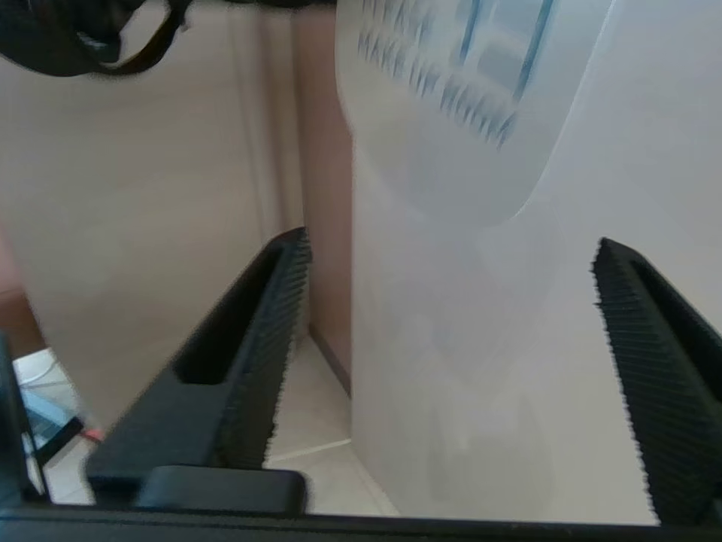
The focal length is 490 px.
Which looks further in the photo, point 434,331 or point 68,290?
point 68,290

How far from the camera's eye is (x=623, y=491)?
0.36 m

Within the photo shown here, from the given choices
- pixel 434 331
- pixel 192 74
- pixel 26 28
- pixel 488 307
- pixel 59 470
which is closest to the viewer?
pixel 26 28

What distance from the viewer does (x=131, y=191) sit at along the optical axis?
76.5cm

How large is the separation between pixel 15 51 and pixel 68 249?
605 mm

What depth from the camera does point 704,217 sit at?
0.764ft

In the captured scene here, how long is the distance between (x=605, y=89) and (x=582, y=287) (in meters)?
0.13

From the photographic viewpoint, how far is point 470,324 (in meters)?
0.47

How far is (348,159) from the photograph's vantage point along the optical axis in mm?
729

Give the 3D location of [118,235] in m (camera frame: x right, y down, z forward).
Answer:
(-0.379, -0.055, 0.798)

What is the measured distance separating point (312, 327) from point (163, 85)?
688 mm

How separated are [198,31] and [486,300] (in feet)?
1.81

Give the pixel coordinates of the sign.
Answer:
[450,114]

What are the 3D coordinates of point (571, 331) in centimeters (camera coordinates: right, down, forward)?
(15.8, 4.6, 35.0)

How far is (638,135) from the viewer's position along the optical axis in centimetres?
24.9

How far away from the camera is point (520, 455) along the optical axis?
47.5cm

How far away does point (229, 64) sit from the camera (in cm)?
73.0
